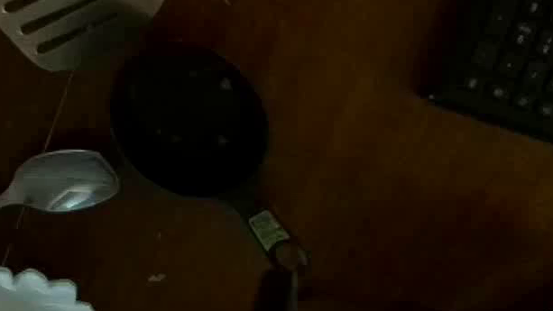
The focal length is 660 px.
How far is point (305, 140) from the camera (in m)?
0.416
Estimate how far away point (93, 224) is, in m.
0.410
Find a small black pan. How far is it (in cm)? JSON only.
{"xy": [190, 123], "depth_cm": 39.1}
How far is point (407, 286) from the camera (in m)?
0.489
